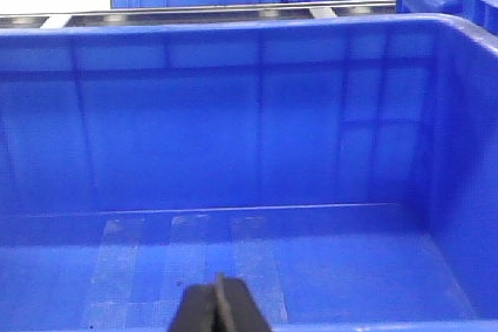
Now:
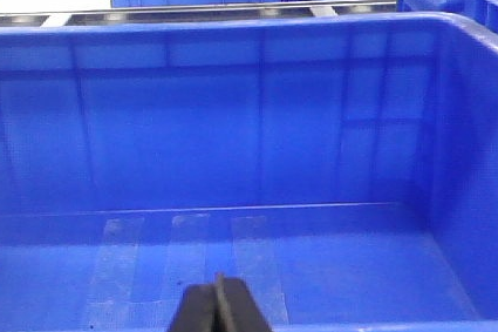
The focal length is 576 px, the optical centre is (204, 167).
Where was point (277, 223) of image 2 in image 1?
[276, 224]
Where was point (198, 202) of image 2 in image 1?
[198, 203]
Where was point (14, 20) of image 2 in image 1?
[14, 21]
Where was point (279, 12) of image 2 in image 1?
[278, 13]
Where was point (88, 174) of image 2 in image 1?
[88, 175]
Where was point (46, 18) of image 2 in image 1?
[46, 19]
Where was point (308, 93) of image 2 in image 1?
[307, 94]
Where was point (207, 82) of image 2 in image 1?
[207, 83]
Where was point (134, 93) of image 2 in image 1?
[133, 94]
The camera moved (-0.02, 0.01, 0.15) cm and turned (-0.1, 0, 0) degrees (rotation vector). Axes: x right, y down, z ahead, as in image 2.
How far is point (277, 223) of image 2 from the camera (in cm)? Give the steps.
Same point in image 1: (276, 224)
Lens distortion: small
Without the rotation = (276, 224) rotated by (0.1, 0, 0) degrees = (276, 223)
Disparity in x = 276 − 277 = -1 px, too small to triangulate
Depth ≈ 47.2 cm
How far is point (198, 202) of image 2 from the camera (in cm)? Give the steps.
Same point in image 1: (198, 203)
Lens distortion: small
Without the rotation = (198, 203) rotated by (0.1, 0, 0) degrees = (198, 202)
Disparity in x = 198 − 198 = 0 px, too small to triangulate
Depth ≈ 48.8 cm
